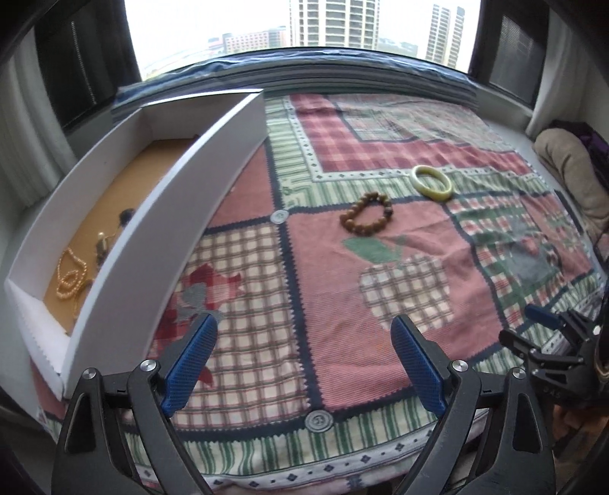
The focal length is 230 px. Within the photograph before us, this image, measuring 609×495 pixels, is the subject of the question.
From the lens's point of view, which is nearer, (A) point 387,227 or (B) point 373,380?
(B) point 373,380

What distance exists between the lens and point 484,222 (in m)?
0.291

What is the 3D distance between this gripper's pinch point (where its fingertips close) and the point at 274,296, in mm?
110

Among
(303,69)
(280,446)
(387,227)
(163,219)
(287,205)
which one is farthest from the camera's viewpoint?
(303,69)

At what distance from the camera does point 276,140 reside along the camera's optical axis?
40.3 cm

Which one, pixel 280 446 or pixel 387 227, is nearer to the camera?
pixel 280 446

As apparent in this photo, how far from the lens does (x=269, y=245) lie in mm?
272

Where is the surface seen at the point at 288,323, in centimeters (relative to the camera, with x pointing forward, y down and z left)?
(22.0, 6.9, 1.3)

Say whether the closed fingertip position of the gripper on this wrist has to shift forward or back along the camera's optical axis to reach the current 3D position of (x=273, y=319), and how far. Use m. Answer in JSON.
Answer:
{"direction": "forward", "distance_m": 0.092}

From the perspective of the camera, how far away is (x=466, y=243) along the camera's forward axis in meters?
0.261

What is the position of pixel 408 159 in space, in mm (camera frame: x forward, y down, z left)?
(371, -169, -192)

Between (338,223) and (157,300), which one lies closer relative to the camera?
(157,300)

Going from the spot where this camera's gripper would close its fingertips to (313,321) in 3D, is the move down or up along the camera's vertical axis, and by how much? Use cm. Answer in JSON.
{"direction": "down", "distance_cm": 3.2}

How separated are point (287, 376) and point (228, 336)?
0.070 metres

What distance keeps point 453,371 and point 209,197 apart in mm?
301

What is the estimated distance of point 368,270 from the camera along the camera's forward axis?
252 millimetres

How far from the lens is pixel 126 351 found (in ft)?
0.545

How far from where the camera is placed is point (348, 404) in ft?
0.554

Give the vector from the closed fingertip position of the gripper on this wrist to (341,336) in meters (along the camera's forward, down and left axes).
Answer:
(0.081, 0.045, -0.037)

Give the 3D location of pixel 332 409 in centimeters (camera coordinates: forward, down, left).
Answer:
(16.6, 13.4, -2.6)

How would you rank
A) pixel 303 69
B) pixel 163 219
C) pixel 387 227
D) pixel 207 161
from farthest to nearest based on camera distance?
pixel 303 69, pixel 387 227, pixel 207 161, pixel 163 219

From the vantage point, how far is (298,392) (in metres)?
0.175

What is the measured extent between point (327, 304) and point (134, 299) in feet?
0.628

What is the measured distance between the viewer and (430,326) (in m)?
0.206

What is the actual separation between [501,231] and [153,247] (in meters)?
0.474

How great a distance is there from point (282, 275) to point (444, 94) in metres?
0.787

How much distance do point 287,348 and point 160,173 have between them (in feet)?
1.240
